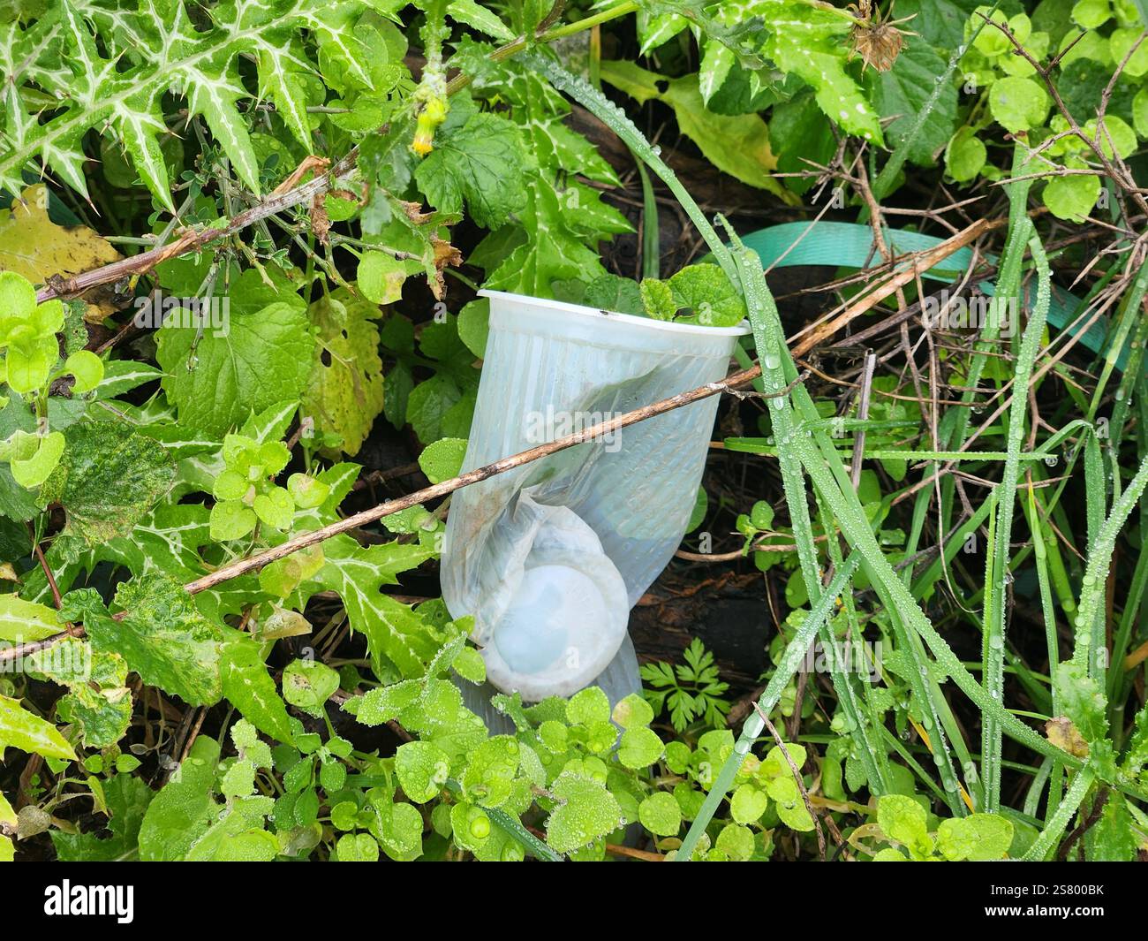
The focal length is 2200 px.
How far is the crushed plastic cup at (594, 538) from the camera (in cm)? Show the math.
Endpoints: (573, 303), (498, 732)
Actual size ≈ 12.8 cm
Size in the image = √((573 - 498)² + (732 - 303)²) = 436 px
Depth = focal length × actual size / size in the image = 2200 × 12.8 / 436 = 64.6 cm
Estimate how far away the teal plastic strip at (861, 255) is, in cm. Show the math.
Endpoints: (747, 234), (1129, 346)
Actual size ≈ 12.1 cm
Size in the image = √((1129 - 747)² + (346 - 234)²) = 398 px
Depth = focal length × actual size / size in the image = 2200 × 12.1 / 398 = 66.9 cm
